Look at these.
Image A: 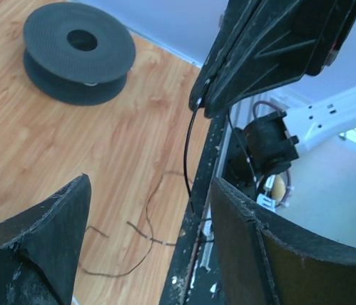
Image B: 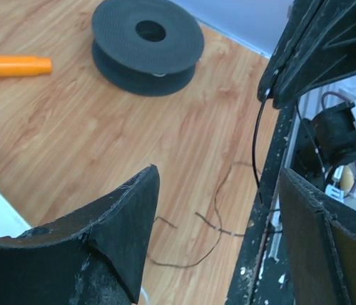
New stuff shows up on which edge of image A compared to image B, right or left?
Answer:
right
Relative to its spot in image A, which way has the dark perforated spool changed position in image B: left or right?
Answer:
right
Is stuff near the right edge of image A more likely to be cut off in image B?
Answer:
yes
